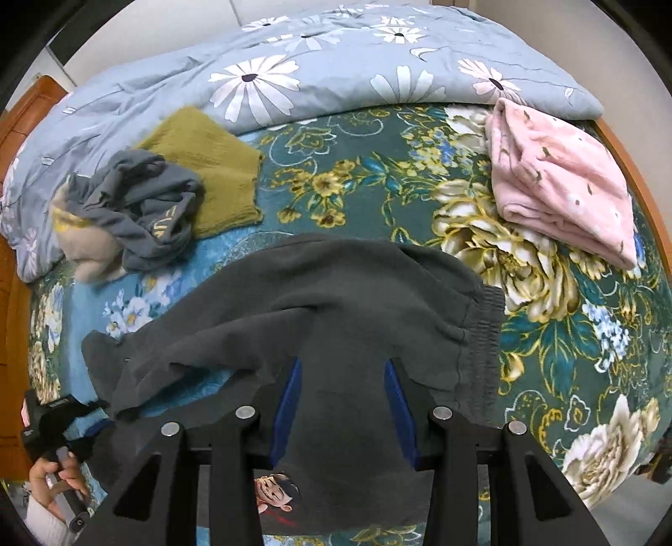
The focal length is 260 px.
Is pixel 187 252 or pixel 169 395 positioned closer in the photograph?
pixel 169 395

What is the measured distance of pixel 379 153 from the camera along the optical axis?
0.343 metres

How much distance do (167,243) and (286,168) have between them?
0.675 feet

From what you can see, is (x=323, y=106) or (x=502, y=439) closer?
(x=502, y=439)

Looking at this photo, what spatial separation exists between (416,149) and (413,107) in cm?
12.0

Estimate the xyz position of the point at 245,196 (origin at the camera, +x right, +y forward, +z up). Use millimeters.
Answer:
(-130, 319, 133)

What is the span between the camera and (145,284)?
13.40 inches

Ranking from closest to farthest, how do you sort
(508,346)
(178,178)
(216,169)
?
1. (508,346)
2. (178,178)
3. (216,169)

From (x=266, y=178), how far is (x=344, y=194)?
12.9 centimetres

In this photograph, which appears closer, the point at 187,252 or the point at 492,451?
the point at 492,451

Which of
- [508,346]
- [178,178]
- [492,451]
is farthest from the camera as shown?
[178,178]

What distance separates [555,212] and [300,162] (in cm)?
37.7

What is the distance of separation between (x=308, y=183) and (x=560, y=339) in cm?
41.0

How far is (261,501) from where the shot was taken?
234 mm

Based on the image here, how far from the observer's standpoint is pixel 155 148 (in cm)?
31.7

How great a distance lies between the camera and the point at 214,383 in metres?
0.274

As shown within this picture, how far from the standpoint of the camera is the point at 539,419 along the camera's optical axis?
22.2 cm

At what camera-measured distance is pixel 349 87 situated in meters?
0.331

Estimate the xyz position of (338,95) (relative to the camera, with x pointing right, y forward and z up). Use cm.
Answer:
(-0.5, 34.2, 33.5)

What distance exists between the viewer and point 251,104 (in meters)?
0.352

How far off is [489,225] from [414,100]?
0.264 metres

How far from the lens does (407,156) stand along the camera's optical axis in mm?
336

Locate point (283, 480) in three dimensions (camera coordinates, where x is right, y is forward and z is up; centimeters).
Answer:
(-6.5, 23.3, -21.0)
